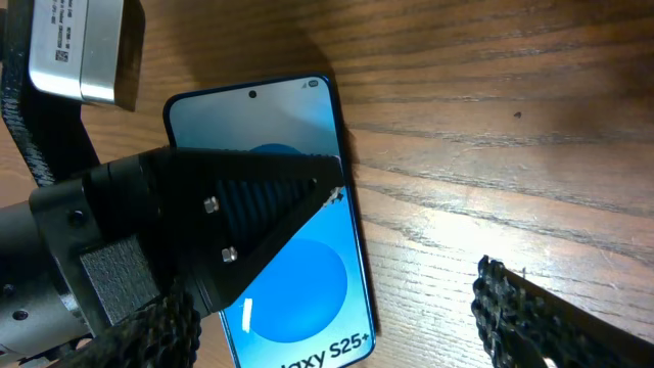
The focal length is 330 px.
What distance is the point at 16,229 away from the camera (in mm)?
111

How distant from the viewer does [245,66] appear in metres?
0.188

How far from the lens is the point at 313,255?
17.0 cm

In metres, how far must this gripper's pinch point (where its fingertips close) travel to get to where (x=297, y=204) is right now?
0.060

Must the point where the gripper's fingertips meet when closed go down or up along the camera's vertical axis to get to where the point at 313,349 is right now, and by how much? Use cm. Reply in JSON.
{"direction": "down", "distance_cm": 5.6}

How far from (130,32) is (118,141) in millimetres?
212

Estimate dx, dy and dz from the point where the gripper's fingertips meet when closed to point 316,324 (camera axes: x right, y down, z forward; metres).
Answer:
(-0.004, 0.041, 0.083)

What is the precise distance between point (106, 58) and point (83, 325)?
92 millimetres

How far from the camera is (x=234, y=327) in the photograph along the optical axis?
0.541 ft

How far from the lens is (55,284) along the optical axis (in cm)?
10.6

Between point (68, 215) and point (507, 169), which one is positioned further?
point (507, 169)

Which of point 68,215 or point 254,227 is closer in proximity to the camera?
point 68,215

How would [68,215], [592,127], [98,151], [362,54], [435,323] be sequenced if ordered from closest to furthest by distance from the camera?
[68,215] < [592,127] < [362,54] < [435,323] < [98,151]

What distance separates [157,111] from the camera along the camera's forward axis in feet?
0.814

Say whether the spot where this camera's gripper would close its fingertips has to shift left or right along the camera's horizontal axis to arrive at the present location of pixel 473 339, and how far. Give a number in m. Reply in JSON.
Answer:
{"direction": "right", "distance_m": 0.038}

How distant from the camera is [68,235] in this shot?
91mm

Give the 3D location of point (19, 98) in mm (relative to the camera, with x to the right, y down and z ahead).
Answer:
(-97, -27, 104)

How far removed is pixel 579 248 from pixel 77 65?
19.0 centimetres

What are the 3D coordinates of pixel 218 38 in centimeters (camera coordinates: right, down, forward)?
(-6.2, -8.4, 19.3)

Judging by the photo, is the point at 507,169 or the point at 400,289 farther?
the point at 400,289

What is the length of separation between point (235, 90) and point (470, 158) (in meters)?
0.105

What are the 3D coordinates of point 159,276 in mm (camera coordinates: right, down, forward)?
(-52, 30, 105)

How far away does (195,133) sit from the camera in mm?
148

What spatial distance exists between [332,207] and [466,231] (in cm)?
6.3

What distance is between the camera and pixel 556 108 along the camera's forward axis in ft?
0.380

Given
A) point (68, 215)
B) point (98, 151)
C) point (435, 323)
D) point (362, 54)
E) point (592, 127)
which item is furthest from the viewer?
point (98, 151)

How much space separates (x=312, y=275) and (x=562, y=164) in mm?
120
